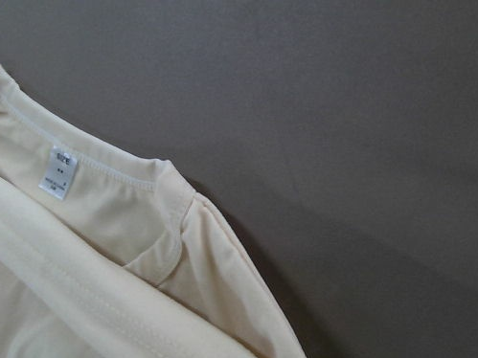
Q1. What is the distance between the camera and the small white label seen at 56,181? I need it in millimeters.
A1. It's 255 millimeters away.

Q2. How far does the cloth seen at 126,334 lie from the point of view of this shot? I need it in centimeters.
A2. The cloth seen at 126,334 sits about 20.3 centimeters away.

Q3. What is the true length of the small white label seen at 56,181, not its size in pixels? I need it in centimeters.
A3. 2.6 centimeters.

